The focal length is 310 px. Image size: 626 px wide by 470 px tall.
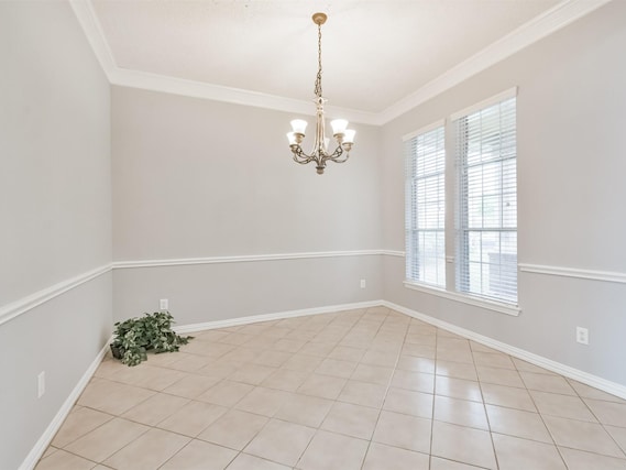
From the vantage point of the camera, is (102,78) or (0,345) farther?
(102,78)

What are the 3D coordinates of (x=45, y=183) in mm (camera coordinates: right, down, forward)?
(-1506, -292, 1830)

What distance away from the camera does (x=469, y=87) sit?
3.24m

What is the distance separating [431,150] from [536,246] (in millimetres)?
1691

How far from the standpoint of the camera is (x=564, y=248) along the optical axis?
2422 mm

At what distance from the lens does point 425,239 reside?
3960 millimetres

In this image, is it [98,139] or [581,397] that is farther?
[98,139]

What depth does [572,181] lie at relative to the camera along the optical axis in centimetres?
236

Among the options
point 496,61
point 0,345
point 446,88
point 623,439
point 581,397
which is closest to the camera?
point 0,345

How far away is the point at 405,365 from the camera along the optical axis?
271 centimetres

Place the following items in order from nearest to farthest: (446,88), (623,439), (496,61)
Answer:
(623,439) → (496,61) → (446,88)

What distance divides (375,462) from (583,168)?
2.48 meters

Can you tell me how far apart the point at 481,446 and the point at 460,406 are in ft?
1.28

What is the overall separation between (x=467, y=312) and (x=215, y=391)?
2579mm

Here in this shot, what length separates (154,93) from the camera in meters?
3.52

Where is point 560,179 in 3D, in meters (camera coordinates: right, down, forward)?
(1.97, -0.44, 2.44)

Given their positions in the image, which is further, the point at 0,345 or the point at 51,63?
the point at 51,63

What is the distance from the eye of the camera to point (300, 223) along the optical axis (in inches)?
167

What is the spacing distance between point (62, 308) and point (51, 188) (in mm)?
754

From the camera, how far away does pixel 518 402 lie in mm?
2080

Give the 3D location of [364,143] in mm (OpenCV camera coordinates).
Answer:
(770, -1349, 4620)

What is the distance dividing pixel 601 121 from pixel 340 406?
2.71 m

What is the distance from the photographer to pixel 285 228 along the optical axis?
4.15 metres
